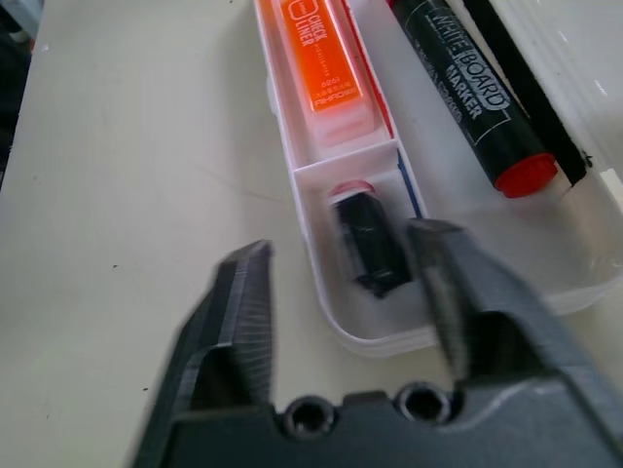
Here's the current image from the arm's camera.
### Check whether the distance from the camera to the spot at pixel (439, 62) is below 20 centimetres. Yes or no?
yes

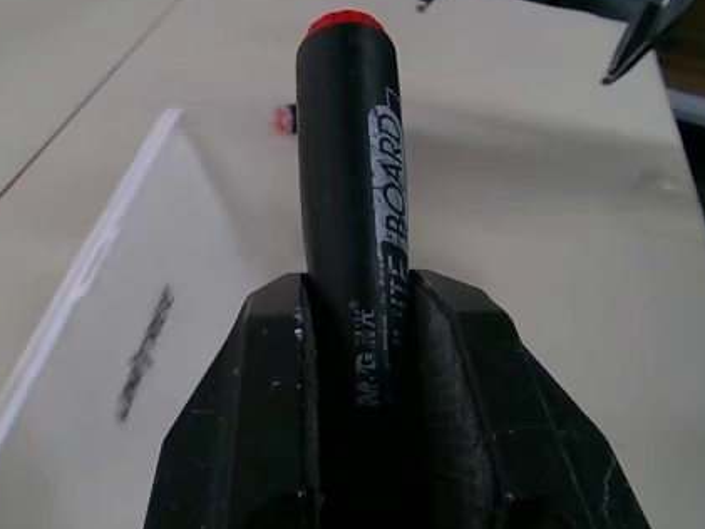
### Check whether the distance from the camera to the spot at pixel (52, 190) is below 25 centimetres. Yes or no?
no

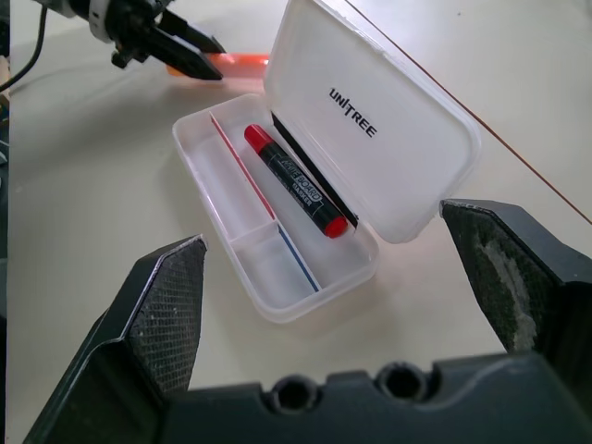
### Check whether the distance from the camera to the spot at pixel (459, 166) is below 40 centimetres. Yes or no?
yes

